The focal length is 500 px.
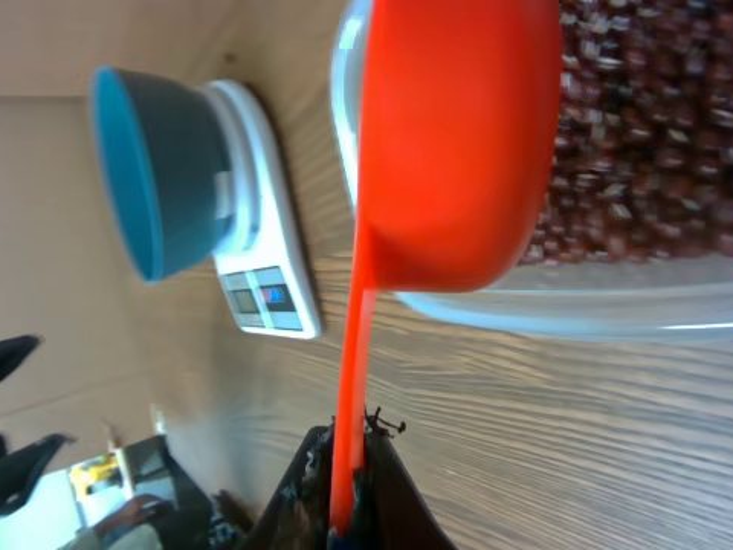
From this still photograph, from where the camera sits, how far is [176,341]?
2.704 feet

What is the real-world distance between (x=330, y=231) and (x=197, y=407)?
0.58 meters

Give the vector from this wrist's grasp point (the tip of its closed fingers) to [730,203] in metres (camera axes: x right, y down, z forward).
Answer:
(0.090, -0.052, 0.025)

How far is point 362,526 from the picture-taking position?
0.07 m

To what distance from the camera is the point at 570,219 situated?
15.8 cm

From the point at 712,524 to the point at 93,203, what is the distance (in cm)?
114.4

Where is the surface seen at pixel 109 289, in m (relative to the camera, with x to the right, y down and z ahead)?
(-0.566, 0.032, 1.078)

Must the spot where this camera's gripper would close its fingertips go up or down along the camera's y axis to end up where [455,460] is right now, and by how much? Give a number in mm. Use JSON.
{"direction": "down", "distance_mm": 76}

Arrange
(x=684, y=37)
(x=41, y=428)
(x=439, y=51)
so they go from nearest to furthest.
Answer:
(x=439, y=51), (x=684, y=37), (x=41, y=428)

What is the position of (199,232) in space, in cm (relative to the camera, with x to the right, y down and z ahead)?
(-12.2, -3.1, 35.8)

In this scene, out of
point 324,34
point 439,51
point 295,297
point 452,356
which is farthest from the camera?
point 295,297

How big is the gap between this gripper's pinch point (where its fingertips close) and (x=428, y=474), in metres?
0.25

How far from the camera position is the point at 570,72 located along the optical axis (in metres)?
0.15

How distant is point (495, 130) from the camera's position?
86 mm

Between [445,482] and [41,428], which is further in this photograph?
[41,428]

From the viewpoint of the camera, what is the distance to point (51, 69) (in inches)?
33.25

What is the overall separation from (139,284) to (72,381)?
0.28 m

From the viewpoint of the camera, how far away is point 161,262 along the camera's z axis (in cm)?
35.1

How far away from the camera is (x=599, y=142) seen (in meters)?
0.15

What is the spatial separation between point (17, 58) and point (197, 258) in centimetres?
68.3

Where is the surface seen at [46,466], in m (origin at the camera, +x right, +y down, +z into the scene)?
(-0.261, 0.156, 0.398)

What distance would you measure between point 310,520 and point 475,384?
21.8cm

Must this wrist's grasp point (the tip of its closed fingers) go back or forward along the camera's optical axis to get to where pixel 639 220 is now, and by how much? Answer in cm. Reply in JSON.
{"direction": "forward", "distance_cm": 4.4}

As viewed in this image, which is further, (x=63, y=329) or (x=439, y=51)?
(x=63, y=329)

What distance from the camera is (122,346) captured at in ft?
3.62

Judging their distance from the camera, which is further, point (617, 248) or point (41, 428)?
point (41, 428)

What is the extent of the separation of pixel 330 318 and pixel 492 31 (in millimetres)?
308
